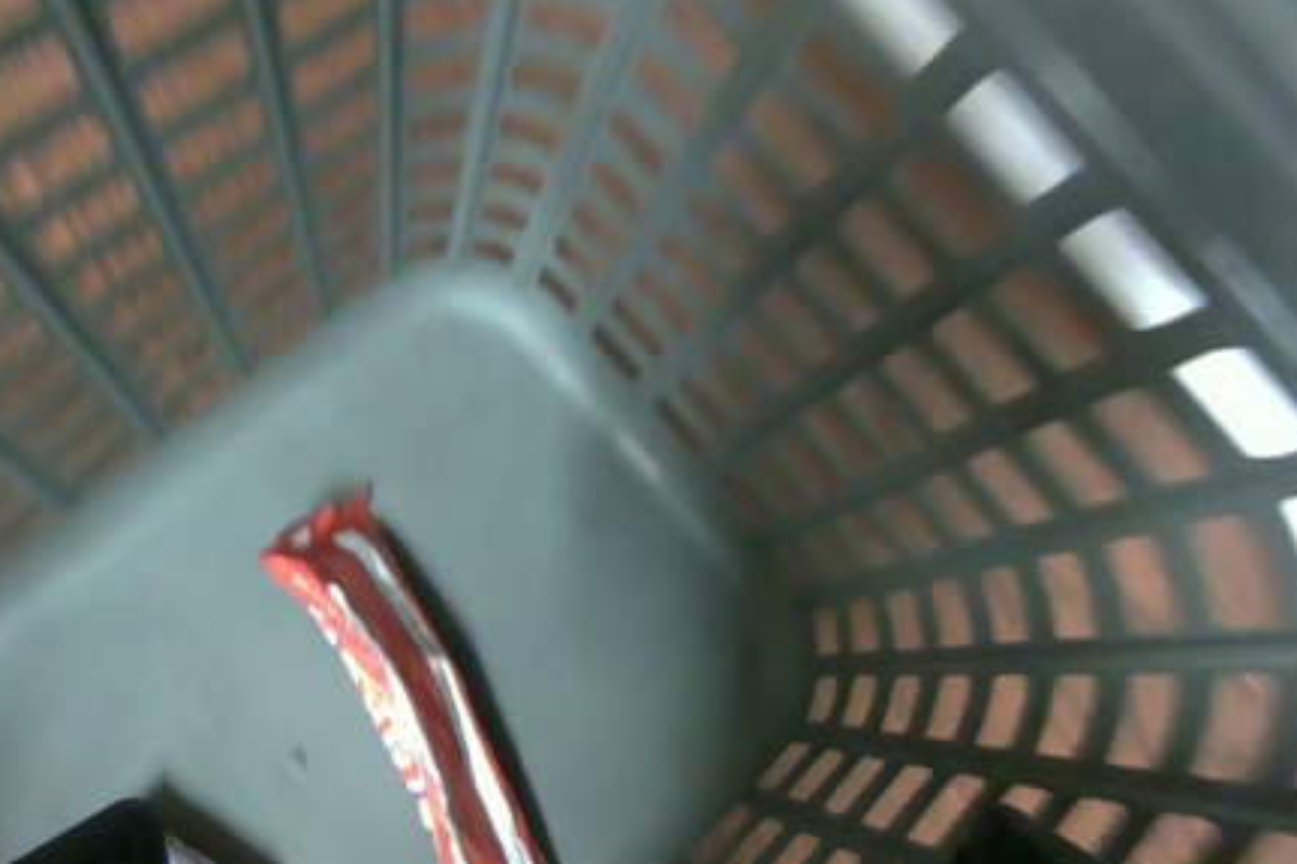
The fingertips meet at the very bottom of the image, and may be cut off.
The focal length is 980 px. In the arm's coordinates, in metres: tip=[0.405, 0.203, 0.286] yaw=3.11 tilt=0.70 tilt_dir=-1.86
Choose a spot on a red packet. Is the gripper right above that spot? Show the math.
Red packet: at (329, 561)
Spot straight below the gripper: (392, 761)
Error right in the image ≈ -0.026 m
Error up in the image ≈ 0.069 m
Image right, in the arm's axes = (cos(yaw), sin(yaw)) = (cos(3.11), sin(3.11)) = (-1.000, 0.032)
Image up, in the arm's axes = (-sin(yaw), cos(yaw)) = (-0.032, -1.000)
Move = error right * image right + error up * image up = -0.026 * (-1.000, 0.032) + 0.069 * (-0.032, -1.000) = (0.024, -0.070) m
Goal = tip + move = (0.405, 0.203) + (0.024, -0.070) = (0.429, 0.133) m
Length of the move = sqrt(0.024^2 + (-0.070)^2) = 0.074 m
Lined up (within 0.02 m)? 0.074 >= 0.02, so no
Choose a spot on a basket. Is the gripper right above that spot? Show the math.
Basket: at (880, 320)
Spot straight below the gripper: (392, 761)
Error right in the image ≈ 0.114 m
Error up in the image ≈ 0.119 m
Image right, in the arm's axes = (cos(yaw), sin(yaw)) = (cos(3.11), sin(3.11)) = (-1.000, 0.032)
Image up, in the arm's axes = (-sin(yaw), cos(yaw)) = (-0.032, -1.000)
Move = error right * image right + error up * image up = 0.114 * (-1.000, 0.032) + 0.119 * (-0.032, -1.000) = (-0.118, -0.115) m
Goal = tip + move = (0.405, 0.203) + (-0.118, -0.115) = (0.287, 0.088) m
Length of the move = sqrt((-0.118)^2 + (-0.115)^2) = 0.165 m
Lined up (within 0.02 m)? 0.165 >= 0.02, so no
